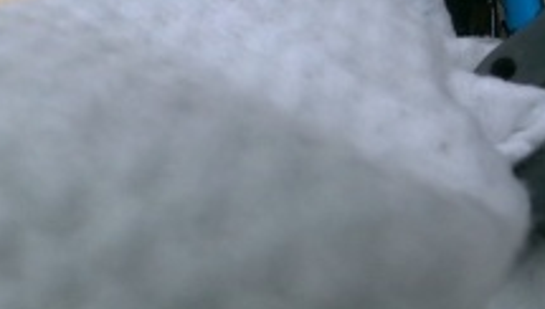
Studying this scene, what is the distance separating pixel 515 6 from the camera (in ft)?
0.300

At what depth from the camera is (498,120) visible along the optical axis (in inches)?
2.22

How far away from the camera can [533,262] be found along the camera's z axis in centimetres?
5.2

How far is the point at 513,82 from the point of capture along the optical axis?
0.056 m
